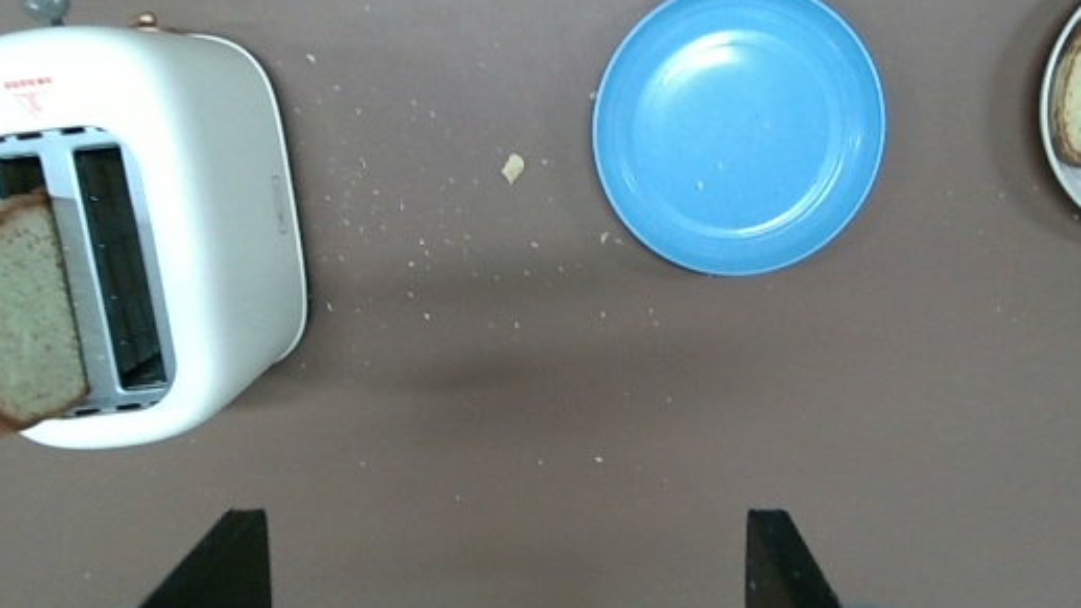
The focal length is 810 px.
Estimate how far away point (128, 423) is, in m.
0.422
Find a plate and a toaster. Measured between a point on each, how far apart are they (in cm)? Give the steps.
Plate: pixel (737, 118), depth ~ 55.7 cm
Toaster: pixel (145, 126), depth ~ 40.2 cm
Gap in the image plane ~ 33.0 cm
Depth gap = 55.7 - 40.2 = 15.5 cm
Straight-line distance = sqrt(gap in the image plane**2 + depth gap**2) = sqrt(33.0**2 + 15.5**2) = 36.5 cm
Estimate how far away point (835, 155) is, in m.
0.558
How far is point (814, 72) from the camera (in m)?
0.550
